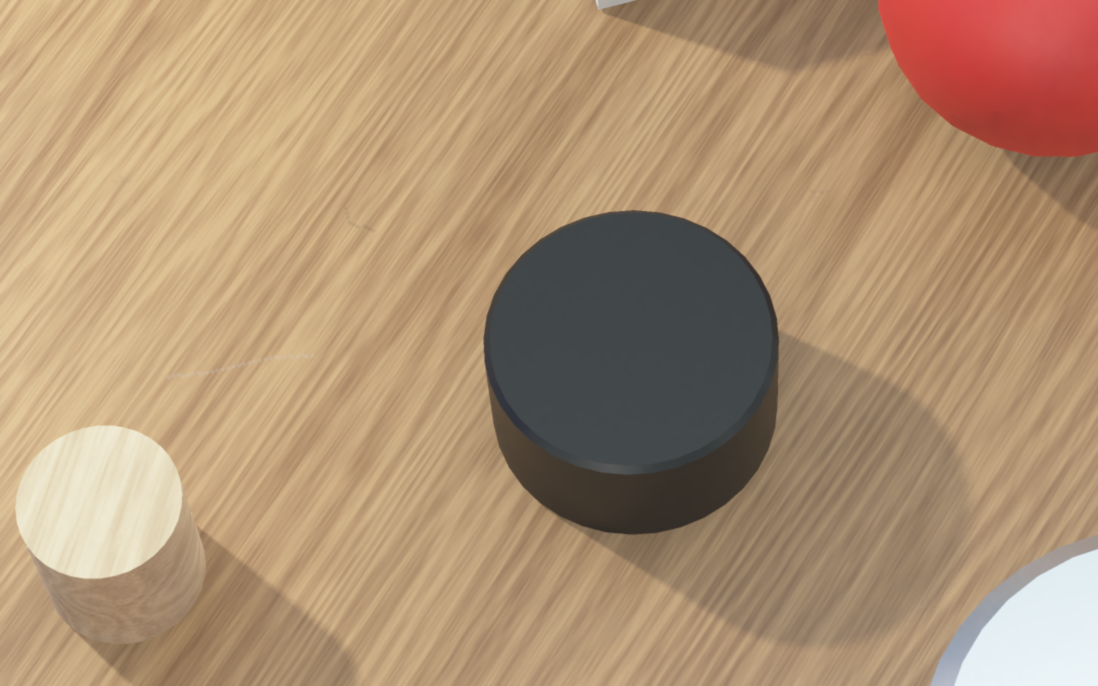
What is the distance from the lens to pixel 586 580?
62.0cm

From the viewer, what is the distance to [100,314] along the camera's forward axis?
2.128ft

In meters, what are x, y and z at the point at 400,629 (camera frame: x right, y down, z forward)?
(-0.026, 0.051, 0.618)

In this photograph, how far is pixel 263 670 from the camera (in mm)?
615

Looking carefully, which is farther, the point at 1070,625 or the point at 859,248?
the point at 859,248

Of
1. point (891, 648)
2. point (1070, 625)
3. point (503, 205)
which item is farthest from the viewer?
point (503, 205)

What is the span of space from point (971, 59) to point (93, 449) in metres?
0.17

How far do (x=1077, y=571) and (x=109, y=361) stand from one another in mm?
184

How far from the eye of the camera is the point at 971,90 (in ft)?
2.03

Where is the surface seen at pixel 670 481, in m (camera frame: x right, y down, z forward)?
(0.021, 0.024, 0.604)

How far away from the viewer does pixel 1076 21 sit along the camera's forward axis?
1.988 ft

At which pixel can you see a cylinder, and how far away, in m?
(111, 534), 0.596 m

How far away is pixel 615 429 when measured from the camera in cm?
60.2

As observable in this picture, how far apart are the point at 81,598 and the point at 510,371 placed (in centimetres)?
8.4

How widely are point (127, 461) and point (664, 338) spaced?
0.10m

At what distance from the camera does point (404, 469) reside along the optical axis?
0.63m

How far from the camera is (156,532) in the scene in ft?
1.95
